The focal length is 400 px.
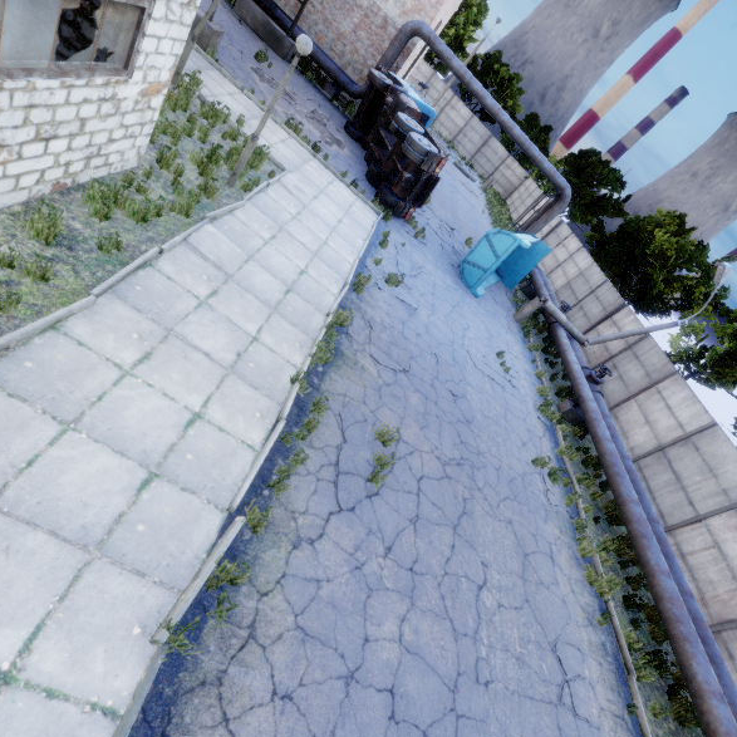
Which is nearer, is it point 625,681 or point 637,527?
point 625,681

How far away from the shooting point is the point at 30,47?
6.75m

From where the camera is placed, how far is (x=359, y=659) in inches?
195

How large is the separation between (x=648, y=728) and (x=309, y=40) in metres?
14.5

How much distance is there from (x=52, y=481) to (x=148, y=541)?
1.12m

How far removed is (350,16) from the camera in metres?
20.9

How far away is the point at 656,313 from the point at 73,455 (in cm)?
3000

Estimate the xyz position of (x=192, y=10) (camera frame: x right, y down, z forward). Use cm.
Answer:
(-268, -547, 624)

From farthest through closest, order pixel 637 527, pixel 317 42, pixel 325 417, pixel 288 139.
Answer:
pixel 317 42 → pixel 288 139 → pixel 637 527 → pixel 325 417

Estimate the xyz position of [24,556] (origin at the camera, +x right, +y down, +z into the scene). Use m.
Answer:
(-3.06, 1.68, 3.62)

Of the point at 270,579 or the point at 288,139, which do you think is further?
the point at 288,139

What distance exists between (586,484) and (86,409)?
13.4 m

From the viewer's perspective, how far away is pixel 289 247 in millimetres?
9694

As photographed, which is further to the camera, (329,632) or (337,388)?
(337,388)

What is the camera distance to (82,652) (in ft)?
11.4

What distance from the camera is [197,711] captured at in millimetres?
3727

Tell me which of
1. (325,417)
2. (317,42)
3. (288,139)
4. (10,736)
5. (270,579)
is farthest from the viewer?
(317,42)

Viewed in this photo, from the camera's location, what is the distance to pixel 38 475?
4.03 meters

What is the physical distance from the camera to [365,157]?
18.6 m

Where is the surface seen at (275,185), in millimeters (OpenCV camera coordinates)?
(-2559, -5064, 11209)

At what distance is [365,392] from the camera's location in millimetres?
8256

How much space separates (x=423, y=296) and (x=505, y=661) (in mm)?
9985

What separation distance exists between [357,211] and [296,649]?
1291 centimetres
